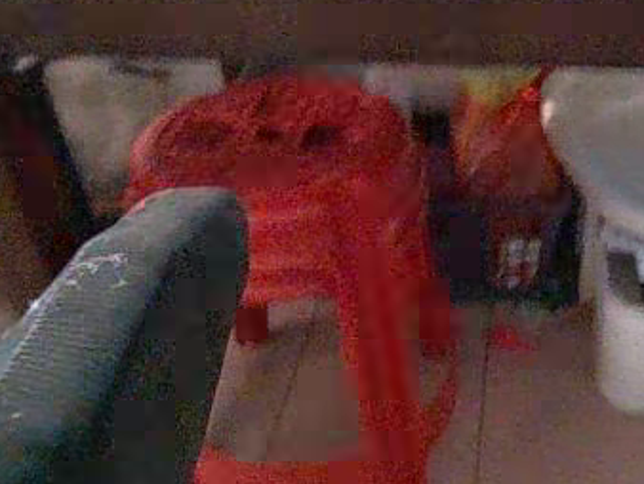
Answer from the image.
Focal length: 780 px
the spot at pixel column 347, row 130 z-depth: 0.799 metres
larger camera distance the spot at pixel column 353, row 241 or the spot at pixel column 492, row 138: the spot at pixel column 492, row 138
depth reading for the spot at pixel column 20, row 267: 0.791 metres
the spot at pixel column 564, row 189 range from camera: 1.060 metres
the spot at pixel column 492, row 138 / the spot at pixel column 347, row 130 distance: 0.338 metres
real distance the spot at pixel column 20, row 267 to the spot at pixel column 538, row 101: 0.696 metres
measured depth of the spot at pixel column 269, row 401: 1.115 metres
